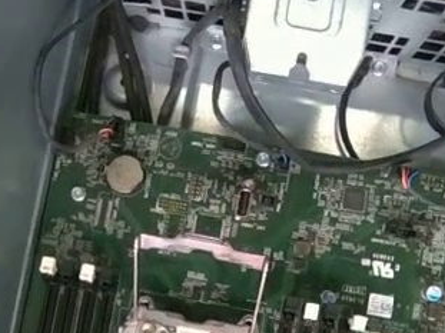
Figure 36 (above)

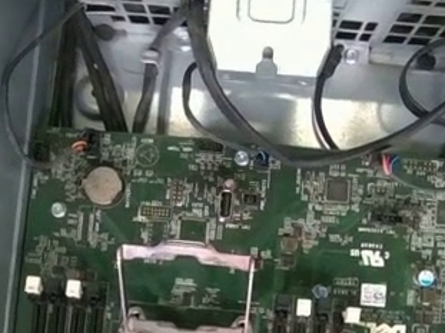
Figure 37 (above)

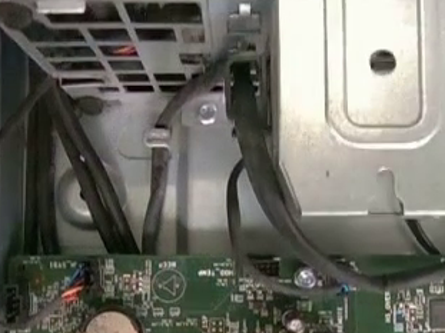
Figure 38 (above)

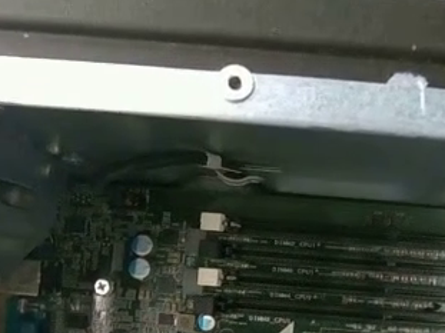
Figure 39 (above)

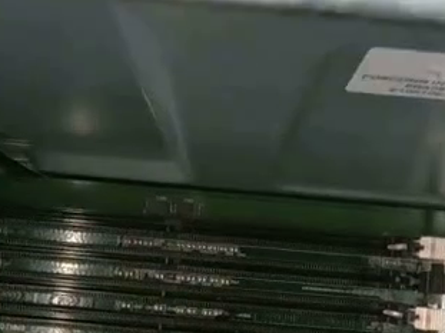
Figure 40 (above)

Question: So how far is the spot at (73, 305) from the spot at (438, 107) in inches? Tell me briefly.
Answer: Looks like 5.1 inches.

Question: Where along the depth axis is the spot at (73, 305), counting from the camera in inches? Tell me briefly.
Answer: Estimated at 6.9 inches.

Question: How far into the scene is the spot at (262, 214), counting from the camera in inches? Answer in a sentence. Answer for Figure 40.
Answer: That's 7.1 inches.

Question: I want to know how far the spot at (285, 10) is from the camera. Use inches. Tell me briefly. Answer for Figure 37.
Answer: 9.1 inches.

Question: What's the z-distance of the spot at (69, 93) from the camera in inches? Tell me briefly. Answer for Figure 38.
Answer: Around 8.8 inches.

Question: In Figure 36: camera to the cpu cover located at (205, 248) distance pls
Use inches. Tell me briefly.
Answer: About 11.8 inches from the camera.

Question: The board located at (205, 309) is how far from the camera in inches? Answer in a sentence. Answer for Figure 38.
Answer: The depth is 8.1 inches.

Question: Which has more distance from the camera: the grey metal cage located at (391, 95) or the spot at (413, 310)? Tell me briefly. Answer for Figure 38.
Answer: The spot at (413, 310), I'd say.

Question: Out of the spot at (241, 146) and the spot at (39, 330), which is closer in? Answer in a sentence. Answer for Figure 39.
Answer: The spot at (241, 146) is closer to the camera.

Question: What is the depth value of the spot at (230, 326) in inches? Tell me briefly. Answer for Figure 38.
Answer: About 8.1 inches.

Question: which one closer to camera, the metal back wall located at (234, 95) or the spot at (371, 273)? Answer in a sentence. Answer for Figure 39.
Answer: It looks like the metal back wall located at (234, 95) is nearer.

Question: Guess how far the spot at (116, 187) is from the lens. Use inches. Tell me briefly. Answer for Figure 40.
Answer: Roughly 7.0 inches.

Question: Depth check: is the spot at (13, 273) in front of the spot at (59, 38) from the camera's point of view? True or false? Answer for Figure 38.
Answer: false

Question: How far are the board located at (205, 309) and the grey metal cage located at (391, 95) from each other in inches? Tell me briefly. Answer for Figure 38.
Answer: Approximately 4.3 inches.

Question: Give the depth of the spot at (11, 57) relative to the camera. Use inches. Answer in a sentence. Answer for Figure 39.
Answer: It's roughly 3.1 inches from the lens.

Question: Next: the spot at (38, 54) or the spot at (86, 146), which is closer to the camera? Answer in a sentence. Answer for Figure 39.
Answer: The spot at (38, 54) is in front.

